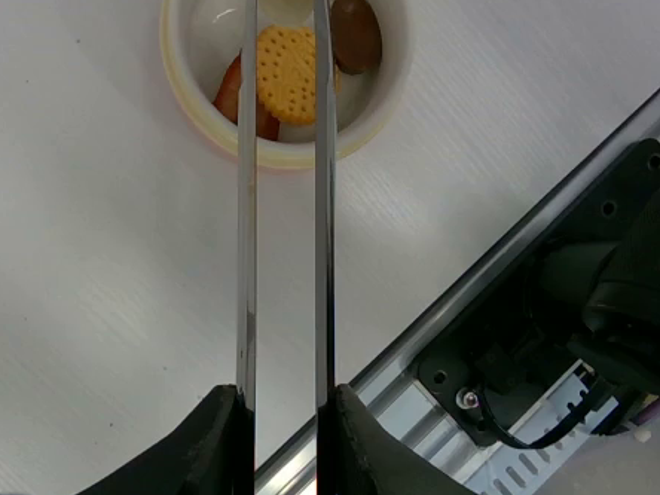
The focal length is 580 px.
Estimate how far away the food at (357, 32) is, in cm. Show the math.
Actual size ≈ 2.3 cm
Opposite edges: (331, 34), (379, 31)
Apparent size = √((379 − 331)² + (34 − 31)²) = 48 px
Depth = focal length × actual size ÷ apparent size = 580 × 2.3 ÷ 48 = 27.8 cm
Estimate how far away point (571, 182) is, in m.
0.338
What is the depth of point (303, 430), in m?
0.331
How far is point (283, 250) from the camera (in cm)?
31.5
